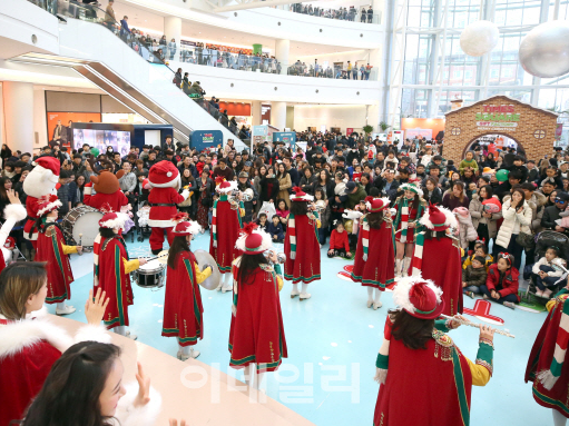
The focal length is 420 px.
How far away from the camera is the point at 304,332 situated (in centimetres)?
509

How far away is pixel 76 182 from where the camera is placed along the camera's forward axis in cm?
769

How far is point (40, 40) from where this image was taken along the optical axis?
9.48m

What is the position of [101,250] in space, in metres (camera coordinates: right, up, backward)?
(-1.90, -0.39, -4.26)

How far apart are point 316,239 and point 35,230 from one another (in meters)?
3.72

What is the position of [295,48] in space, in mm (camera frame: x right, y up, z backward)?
(741, 11298, -28594)

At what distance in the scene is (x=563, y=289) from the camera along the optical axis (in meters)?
3.49

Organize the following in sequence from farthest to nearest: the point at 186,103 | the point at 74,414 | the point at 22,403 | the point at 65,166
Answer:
1. the point at 186,103
2. the point at 65,166
3. the point at 22,403
4. the point at 74,414

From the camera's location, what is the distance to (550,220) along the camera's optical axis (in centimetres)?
645

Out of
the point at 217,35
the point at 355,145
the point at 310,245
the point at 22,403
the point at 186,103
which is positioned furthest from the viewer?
the point at 217,35

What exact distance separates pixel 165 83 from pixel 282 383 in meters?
13.5

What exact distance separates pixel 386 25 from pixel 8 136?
23.6 m

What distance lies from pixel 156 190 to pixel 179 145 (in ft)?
22.2

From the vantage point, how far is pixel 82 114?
19.8 meters

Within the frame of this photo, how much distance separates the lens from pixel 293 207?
5750mm

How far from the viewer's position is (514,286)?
5.96 metres

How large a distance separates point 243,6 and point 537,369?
56.7ft

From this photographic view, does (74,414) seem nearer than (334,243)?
Yes

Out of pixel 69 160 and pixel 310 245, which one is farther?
pixel 69 160

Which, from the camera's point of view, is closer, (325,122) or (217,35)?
(217,35)

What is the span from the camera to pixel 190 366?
3.11 metres

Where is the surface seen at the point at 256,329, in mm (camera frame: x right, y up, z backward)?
(-243, -1009, -3587)

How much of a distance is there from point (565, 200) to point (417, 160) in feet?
30.2
